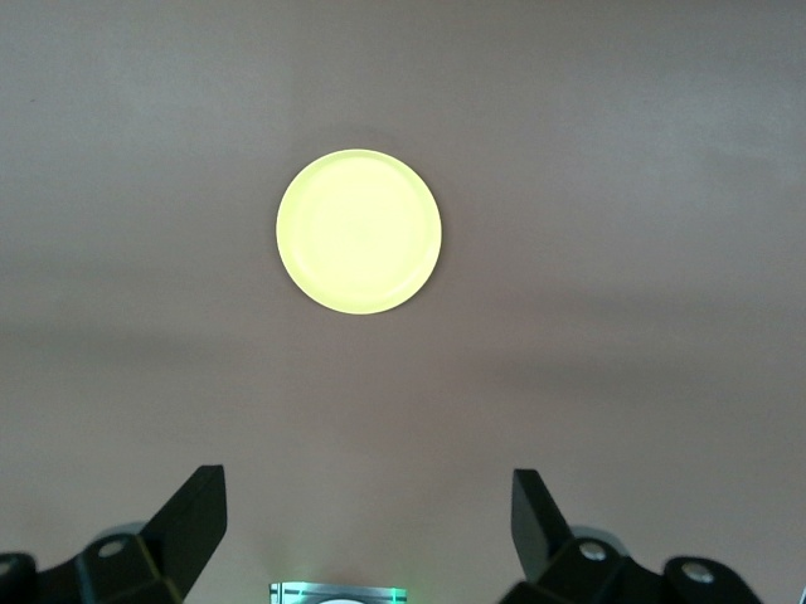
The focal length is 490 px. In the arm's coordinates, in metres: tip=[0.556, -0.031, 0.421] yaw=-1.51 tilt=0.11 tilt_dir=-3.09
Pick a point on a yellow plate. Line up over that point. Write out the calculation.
Yellow plate: at (359, 227)
Where the gripper would land: (393, 273)
Gap right in the picture ≈ -0.038 m
Gap up in the picture ≈ 0.054 m
Picture right, in the arm's axes = (cos(yaw), sin(yaw)) = (cos(-1.51), sin(-1.51)) = (0.061, -0.998)
Picture up, in the arm's axes = (-sin(yaw), cos(yaw)) = (0.998, 0.061)
Move = gap right * picture right + gap up * picture up = -0.038 * (0.061, -0.998) + 0.054 * (0.998, 0.061) = (0.052, 0.041) m
New position = tip + move = (0.556, -0.031) + (0.052, 0.041) = (0.608, 0.010) m
Length of the move = sqrt(0.052^2 + 0.041^2) = 0.066 m
Lined up before the move (within 0.02 m)? 0.066 >= 0.02, so no
